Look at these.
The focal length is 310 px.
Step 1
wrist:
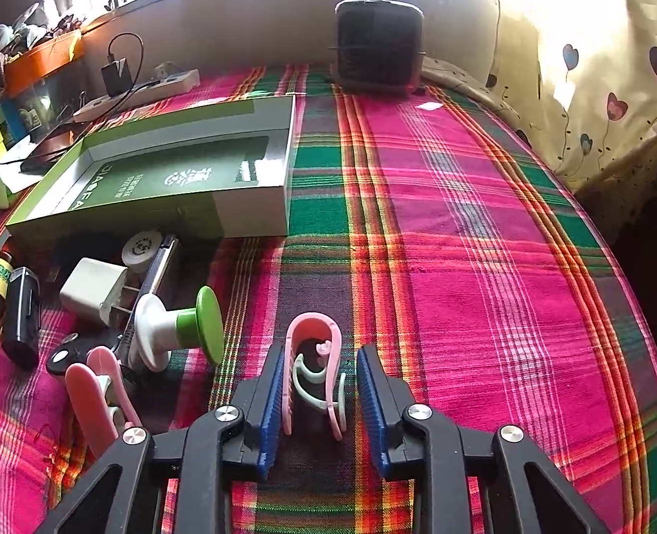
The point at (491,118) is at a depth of 0.34 m.
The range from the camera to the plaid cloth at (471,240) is 0.18 m.
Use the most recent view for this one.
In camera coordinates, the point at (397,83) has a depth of 0.34 m.
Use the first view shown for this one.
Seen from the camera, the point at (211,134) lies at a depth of 0.26 m.
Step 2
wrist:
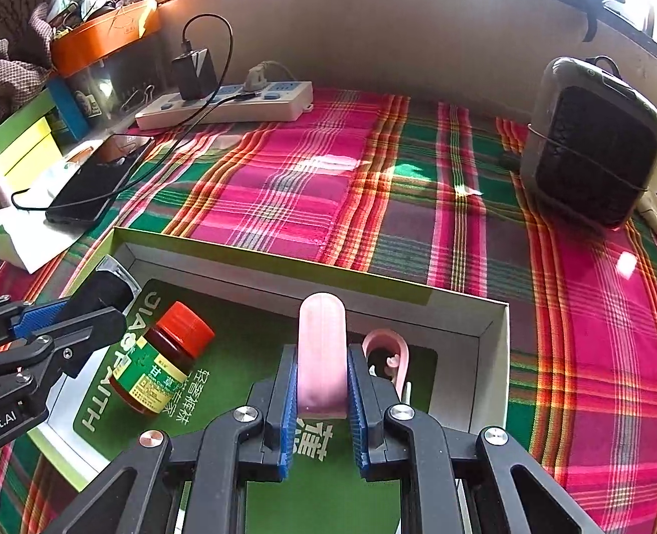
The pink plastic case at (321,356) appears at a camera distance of 0.11 m.
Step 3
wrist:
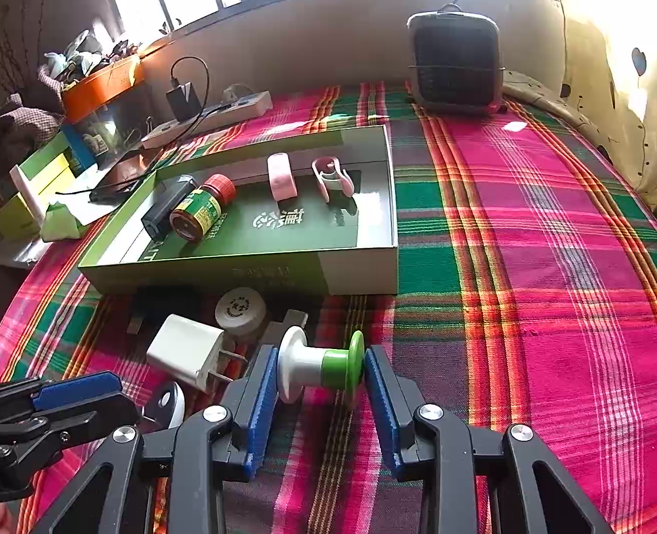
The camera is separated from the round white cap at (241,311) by 0.15 m.
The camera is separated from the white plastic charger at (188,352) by 0.14 m.
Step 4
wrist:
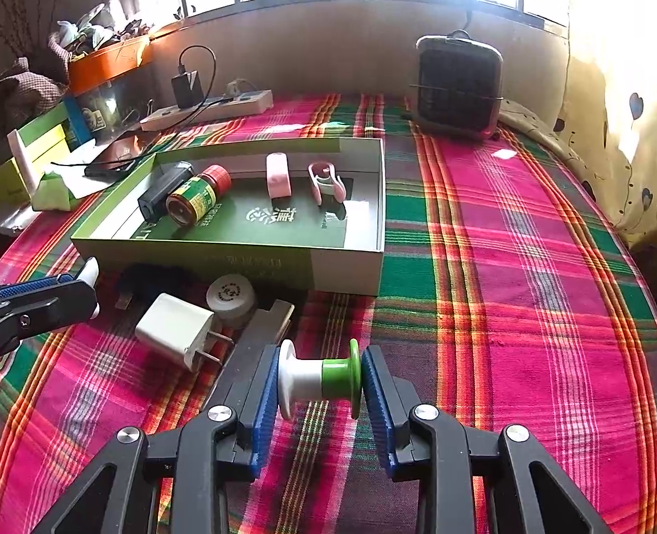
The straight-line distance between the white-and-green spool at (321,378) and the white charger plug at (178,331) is 0.08 m.
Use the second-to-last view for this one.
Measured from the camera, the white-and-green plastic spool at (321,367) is 0.11 m away.
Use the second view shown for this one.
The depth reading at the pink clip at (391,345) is 0.13 m.
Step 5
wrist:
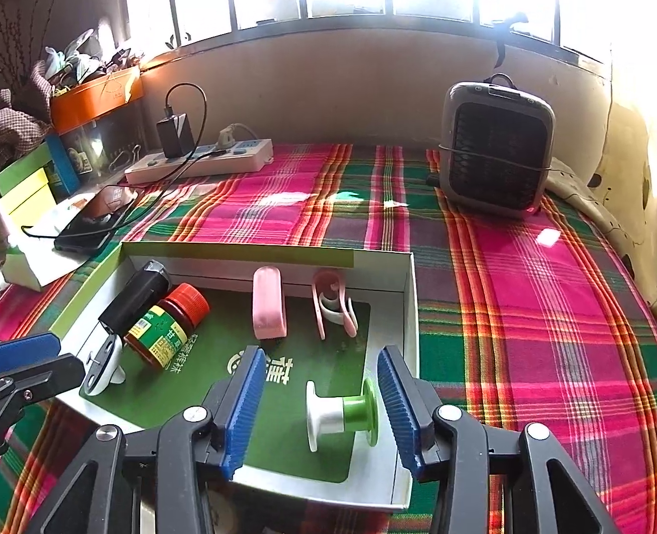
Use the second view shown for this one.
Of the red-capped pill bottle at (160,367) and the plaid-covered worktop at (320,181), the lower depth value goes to the red-capped pill bottle.
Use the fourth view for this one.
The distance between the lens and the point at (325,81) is 0.53 m.
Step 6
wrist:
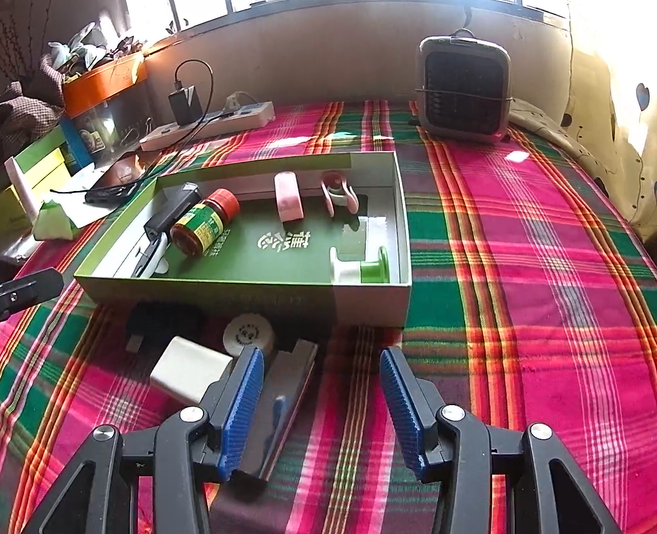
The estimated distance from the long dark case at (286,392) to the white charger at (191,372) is 0.05 m.
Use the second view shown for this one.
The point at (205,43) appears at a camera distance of 0.41 m.
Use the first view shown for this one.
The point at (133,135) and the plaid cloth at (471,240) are 0.32 m apart.
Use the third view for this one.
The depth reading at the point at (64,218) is 0.29 m.
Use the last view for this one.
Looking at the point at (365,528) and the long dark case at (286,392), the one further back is the long dark case at (286,392).
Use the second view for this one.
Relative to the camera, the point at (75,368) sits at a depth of 0.11 m.
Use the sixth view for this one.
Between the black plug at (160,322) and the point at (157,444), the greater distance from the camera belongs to the black plug at (160,322).
